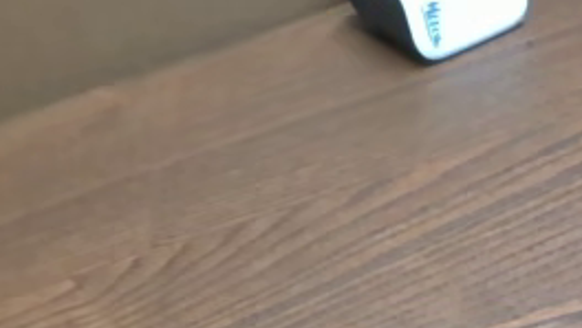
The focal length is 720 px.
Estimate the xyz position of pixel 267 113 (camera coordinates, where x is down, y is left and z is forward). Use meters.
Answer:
(-0.036, 0.018, 0.500)

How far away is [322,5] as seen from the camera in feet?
2.061

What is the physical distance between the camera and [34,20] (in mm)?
578

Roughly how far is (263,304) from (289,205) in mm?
75

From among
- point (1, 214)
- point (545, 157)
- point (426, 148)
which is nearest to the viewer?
point (545, 157)

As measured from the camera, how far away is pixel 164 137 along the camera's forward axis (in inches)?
19.91

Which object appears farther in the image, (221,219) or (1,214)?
(1,214)

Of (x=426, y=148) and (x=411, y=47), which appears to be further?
(x=411, y=47)

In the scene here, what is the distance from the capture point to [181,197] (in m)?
0.440

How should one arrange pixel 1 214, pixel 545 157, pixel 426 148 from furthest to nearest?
pixel 1 214
pixel 426 148
pixel 545 157

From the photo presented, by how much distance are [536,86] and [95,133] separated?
0.308 metres

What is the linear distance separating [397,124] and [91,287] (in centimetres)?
20.8

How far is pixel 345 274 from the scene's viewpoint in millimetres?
356

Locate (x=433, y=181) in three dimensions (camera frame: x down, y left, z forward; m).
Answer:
(0.009, -0.074, 0.398)

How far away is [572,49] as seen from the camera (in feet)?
1.557

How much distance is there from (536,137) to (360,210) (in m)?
0.104

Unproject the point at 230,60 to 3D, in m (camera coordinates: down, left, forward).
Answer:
(-0.085, 0.051, 0.584)

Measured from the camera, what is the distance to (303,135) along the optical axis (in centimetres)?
46.5

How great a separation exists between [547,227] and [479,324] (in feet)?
0.218

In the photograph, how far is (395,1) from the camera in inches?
19.00

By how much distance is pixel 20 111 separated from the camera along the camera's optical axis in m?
0.616

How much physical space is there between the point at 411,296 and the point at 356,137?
138mm
